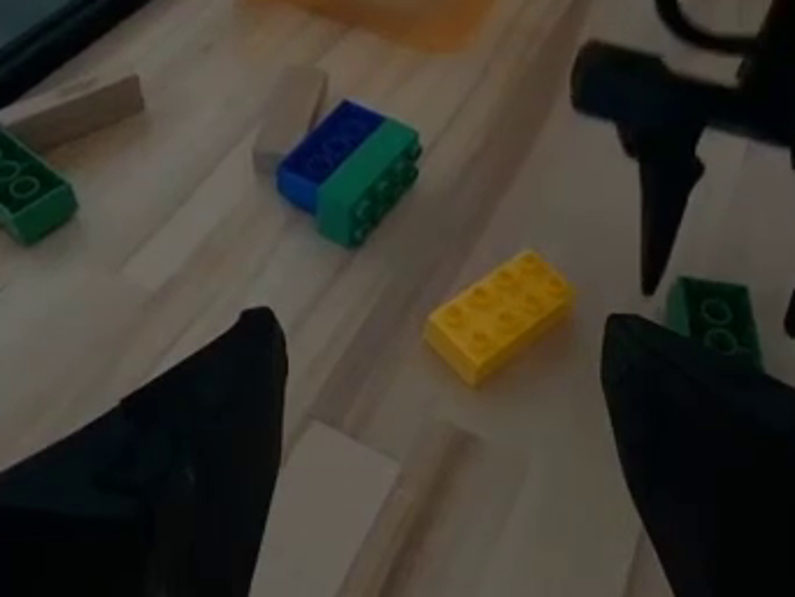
Which is farther from the robot gripper's fingertips: the tan wooden block at (59, 114), or the yellow brick at (512, 305)? tan wooden block
right or left: where does the green brick at (12, 182) have to go to get to the yellow brick at (512, 305)? right
Determine whether a 40 cm forward translation of the gripper moves the fingertips beyond the point level with the green brick at (12, 182). yes
What vertical direction in the picture is the yellow brick at (512, 305) from the green brick at (12, 182), up or down? down
